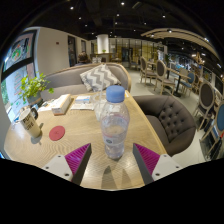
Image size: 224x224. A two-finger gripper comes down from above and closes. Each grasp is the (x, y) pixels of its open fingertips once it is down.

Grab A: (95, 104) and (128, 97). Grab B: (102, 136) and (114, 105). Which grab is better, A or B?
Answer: A

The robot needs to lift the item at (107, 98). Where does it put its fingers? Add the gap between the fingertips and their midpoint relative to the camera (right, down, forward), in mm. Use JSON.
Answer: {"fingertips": [[94, 106], [134, 103]], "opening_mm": 76, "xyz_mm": [5, -13, 158]}

